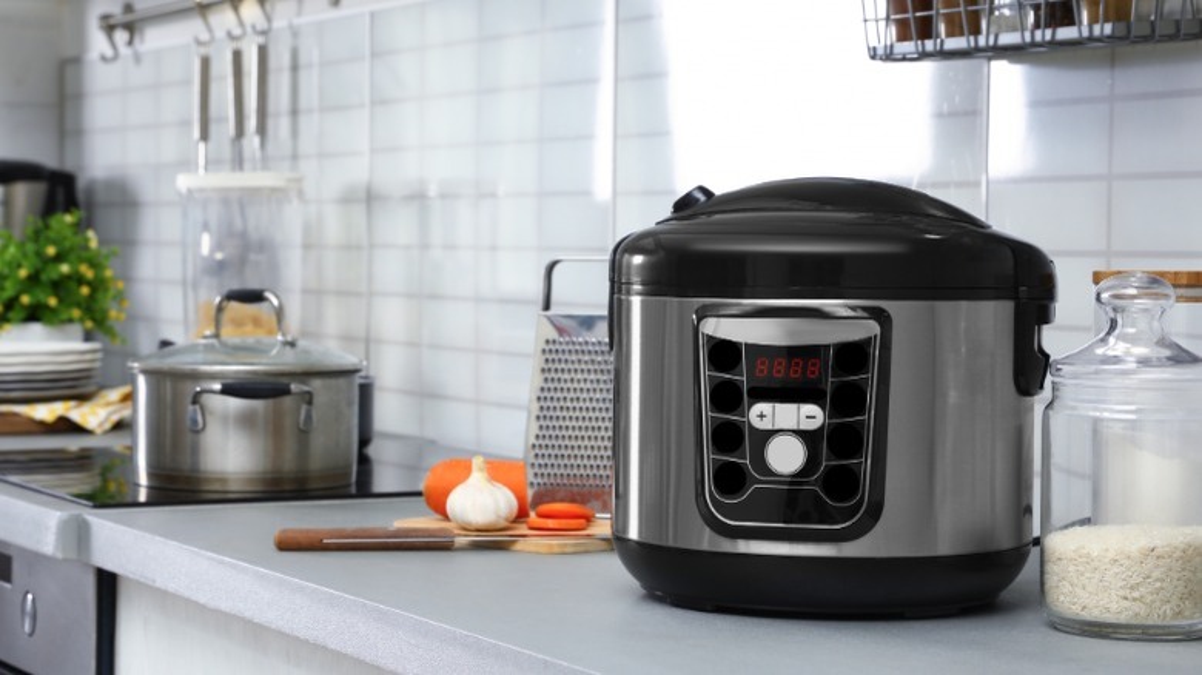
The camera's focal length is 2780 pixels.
The rice cooker near (825, 401) has a width of 0.30 meters.
The stainless steel pot has a width of 0.20 meters.
The orange carrot near (459, 473) has a width of 0.05 meters.
